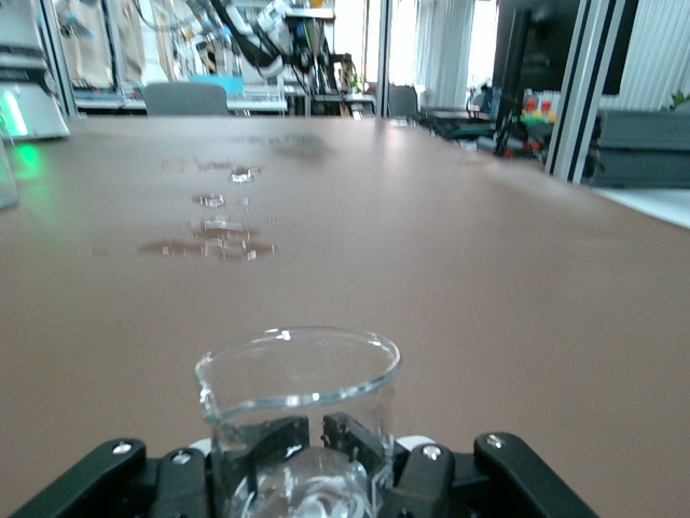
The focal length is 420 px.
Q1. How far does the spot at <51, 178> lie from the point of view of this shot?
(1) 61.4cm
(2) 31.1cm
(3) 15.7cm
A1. 1

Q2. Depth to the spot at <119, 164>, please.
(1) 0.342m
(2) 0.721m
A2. 2

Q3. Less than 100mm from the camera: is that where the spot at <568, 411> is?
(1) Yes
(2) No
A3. 2

